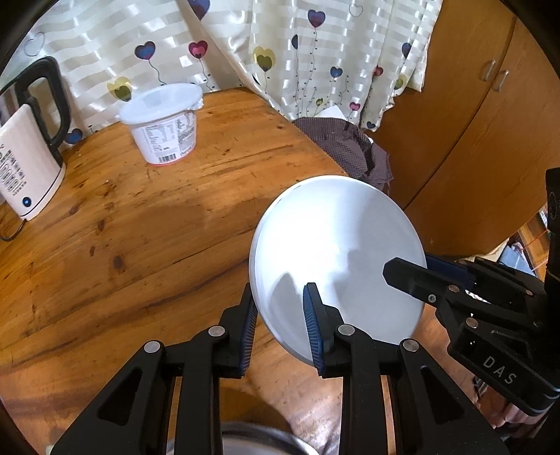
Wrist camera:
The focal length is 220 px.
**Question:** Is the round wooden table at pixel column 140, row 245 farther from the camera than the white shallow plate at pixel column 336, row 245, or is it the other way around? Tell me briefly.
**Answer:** The round wooden table.

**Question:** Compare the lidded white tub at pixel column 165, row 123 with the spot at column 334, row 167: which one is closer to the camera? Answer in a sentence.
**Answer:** The lidded white tub at pixel column 165, row 123 is closest.

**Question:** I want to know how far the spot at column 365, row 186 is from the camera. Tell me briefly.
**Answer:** Looks like 0.13 meters.

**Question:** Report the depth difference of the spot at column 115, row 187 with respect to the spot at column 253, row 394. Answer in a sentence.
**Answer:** The spot at column 115, row 187 is 0.09 meters farther back.

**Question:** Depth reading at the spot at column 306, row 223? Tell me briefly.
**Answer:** Looks like 0.14 meters.

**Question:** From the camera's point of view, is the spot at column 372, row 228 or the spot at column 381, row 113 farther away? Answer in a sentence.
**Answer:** The spot at column 381, row 113 is further.

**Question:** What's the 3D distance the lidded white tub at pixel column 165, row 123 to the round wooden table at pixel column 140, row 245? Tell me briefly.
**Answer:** Best guess: 0.15 meters.

